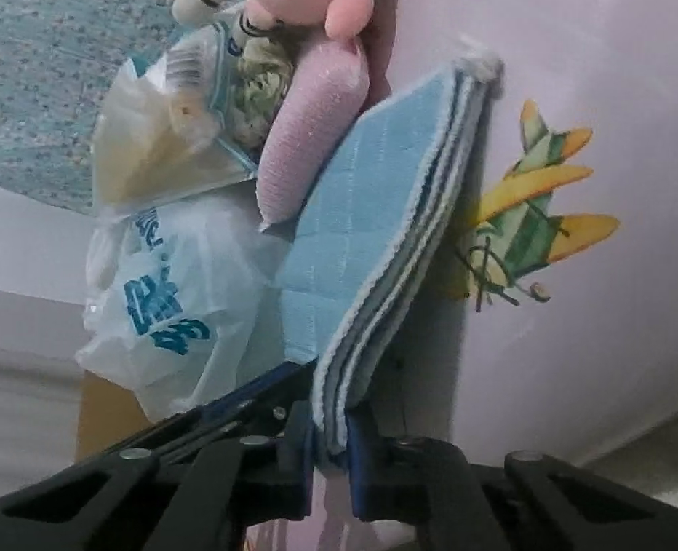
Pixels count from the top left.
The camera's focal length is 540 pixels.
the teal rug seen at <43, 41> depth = 69.0 inches
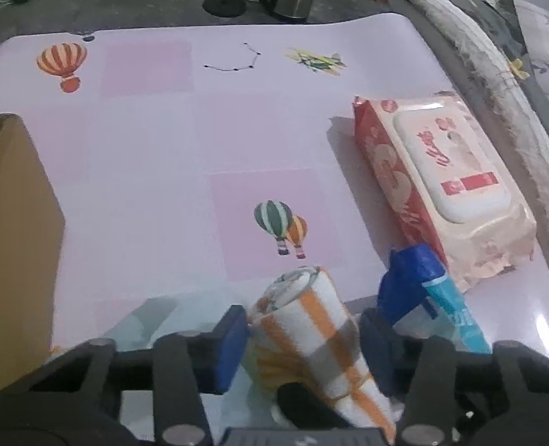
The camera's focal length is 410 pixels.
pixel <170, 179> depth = 12.8 inches
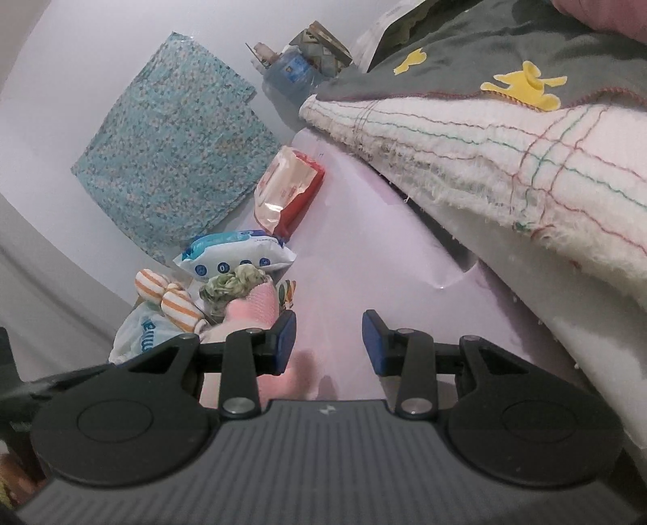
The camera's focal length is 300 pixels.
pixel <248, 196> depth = 79.6 inches
